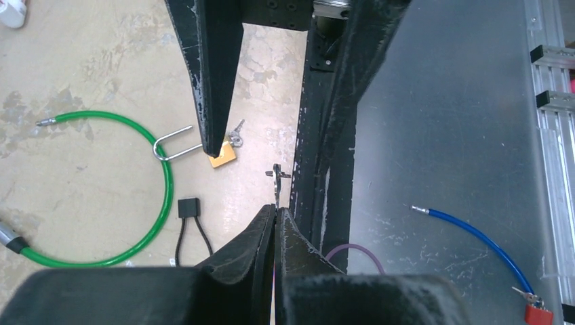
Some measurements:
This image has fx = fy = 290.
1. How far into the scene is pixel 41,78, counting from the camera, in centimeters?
about 53 cm
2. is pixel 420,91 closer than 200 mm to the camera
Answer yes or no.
no
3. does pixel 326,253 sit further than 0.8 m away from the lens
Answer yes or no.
no
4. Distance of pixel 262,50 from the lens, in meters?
about 0.59 m
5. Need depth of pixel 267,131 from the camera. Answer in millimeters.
about 553 mm
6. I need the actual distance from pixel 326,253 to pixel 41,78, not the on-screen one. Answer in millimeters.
about 610 mm
